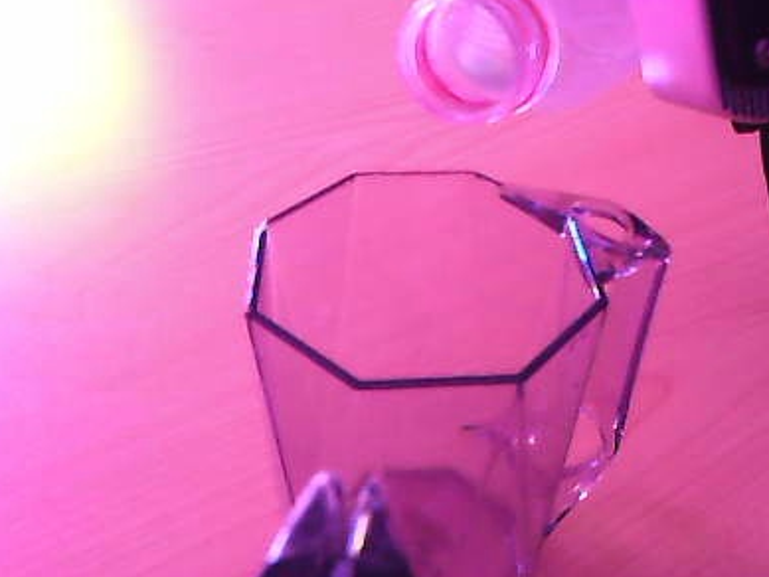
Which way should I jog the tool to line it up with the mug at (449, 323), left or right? right
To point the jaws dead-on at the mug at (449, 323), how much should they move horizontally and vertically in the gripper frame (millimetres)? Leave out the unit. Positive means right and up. 11, -82
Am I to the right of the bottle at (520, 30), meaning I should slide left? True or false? False
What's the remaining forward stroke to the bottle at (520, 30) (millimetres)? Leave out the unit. 126
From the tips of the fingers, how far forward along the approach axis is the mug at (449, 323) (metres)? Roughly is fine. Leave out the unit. 0.13
